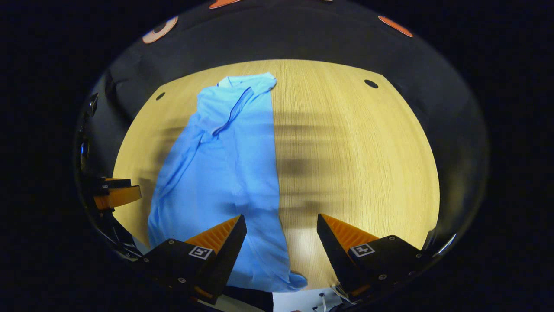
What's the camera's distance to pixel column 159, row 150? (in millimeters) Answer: 256 millimeters
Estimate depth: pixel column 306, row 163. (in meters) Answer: 0.22 meters
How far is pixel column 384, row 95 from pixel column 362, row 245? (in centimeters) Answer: 48 centimeters
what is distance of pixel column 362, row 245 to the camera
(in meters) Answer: 0.06 meters
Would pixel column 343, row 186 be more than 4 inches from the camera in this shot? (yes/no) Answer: yes
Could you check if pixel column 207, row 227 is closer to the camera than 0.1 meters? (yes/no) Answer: no
